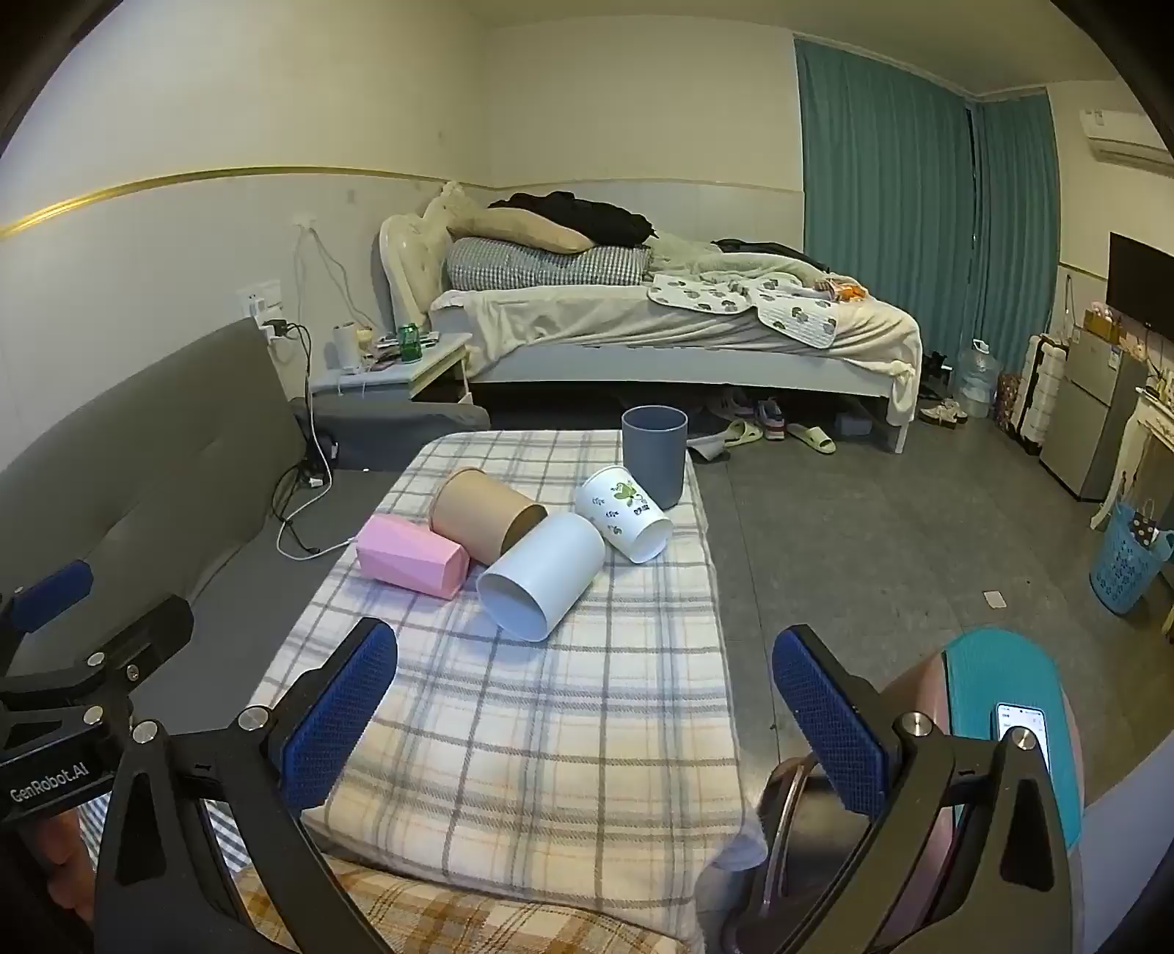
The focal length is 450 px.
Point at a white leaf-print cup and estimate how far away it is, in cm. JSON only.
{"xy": [624, 514], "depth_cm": 41.7}
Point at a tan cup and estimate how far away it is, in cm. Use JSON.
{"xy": [486, 523], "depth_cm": 39.3}
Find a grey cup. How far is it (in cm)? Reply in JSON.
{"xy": [655, 456], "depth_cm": 46.5}
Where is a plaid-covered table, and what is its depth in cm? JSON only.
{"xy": [529, 734], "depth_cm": 28.3}
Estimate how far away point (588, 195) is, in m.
2.528
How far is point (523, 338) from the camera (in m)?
1.619
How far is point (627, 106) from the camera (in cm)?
214.1
